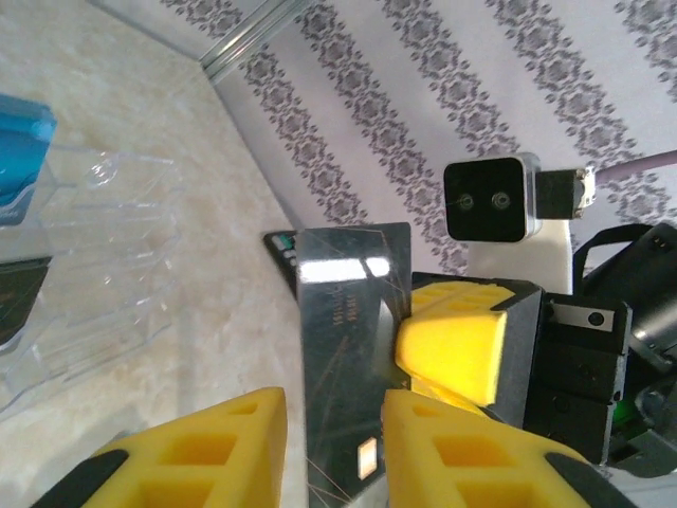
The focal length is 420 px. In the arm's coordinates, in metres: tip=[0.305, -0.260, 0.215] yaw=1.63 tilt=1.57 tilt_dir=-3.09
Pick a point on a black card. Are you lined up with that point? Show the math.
Black card: pixel (353, 269)
Going straight down, the gripper lands: below the picture
Gap right in the picture ≈ -0.010 m
Gap up in the picture ≈ 0.039 m
Picture right, in the arm's axes = (cos(yaw), sin(yaw)) = (cos(1.63), sin(1.63)) = (-0.059, 0.998)
Picture up, in the arm's axes = (-sin(yaw), cos(yaw)) = (-0.998, -0.059)
Move = gap right × picture right + gap up × picture up = -0.010 × (-0.059, 0.998) + 0.039 × (-0.998, -0.059) = (-0.038, -0.012) m
New position = tip + move = (0.305, -0.260) + (-0.038, -0.012) = (0.267, -0.272) m
Length of the move = √((-0.038)² + (-0.012)²) = 0.040 m
Lined up (within 0.02 m)? 0.040 ≥ 0.02, so no
